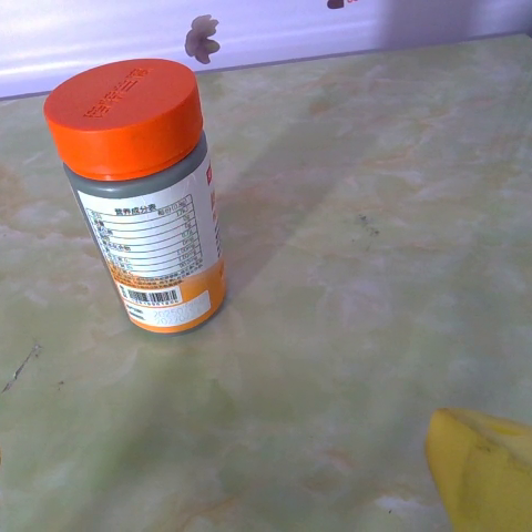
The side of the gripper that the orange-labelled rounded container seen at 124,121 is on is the left.
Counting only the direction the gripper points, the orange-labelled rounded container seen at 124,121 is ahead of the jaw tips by 2.5 inches.
